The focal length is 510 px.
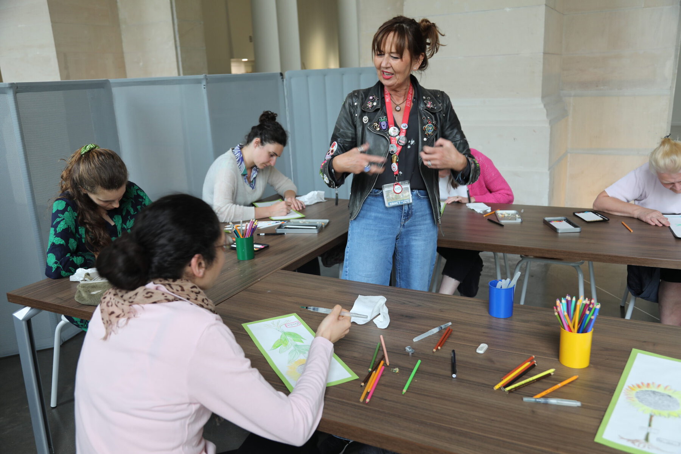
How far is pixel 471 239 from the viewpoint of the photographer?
2.33 meters

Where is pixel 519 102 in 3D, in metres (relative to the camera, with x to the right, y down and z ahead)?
(1.51, -1.05, 4.32)

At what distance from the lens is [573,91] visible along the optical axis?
16.7 ft

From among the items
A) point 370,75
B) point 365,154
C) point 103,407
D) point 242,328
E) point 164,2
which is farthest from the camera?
point 164,2

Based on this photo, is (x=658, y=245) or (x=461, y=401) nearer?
(x=461, y=401)

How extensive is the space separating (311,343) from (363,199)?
29.7 inches

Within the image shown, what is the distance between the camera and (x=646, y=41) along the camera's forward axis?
4.76 m

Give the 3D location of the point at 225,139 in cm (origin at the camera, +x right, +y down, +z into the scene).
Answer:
(-89, -68, 396)

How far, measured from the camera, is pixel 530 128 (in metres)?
4.29

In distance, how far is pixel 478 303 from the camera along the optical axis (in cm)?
162

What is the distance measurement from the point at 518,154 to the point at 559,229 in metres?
2.16

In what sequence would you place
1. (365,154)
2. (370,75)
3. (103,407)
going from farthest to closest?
(370,75) → (365,154) → (103,407)

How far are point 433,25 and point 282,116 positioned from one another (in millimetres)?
2695

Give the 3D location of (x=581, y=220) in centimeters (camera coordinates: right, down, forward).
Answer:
(120, -3, 254)

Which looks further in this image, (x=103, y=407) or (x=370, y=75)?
(x=370, y=75)

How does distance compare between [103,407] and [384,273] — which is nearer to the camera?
[103,407]

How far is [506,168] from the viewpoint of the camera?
446 cm

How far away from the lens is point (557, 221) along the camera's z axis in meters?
2.51

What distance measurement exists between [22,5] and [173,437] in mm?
5899

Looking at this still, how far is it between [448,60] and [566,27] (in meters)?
1.42

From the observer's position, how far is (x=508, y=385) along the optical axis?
118cm

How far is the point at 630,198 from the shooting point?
2604mm

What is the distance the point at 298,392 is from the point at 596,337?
83 cm
